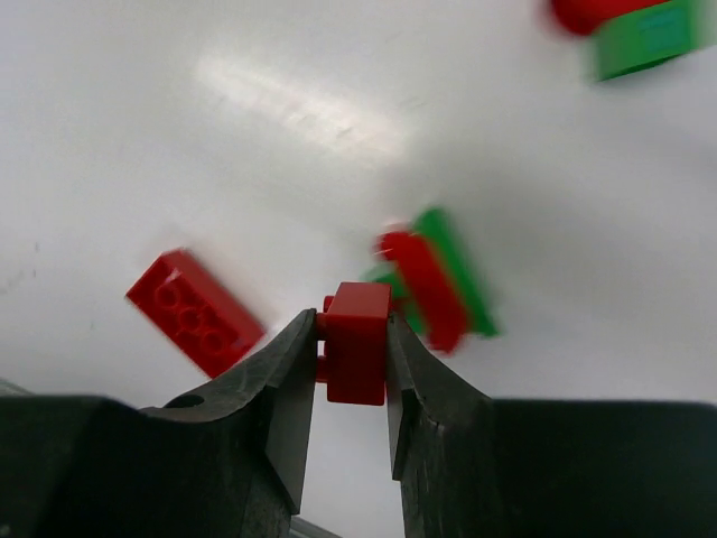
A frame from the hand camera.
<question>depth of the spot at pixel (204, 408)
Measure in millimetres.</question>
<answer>69 mm.</answer>
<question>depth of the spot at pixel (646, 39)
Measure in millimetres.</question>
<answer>168 mm.</answer>
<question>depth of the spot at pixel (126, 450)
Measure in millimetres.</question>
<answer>39 mm.</answer>
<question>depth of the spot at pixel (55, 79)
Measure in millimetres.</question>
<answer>226 mm.</answer>
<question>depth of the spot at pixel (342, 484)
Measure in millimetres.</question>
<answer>258 mm.</answer>
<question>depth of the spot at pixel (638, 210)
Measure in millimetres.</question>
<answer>210 mm.</answer>
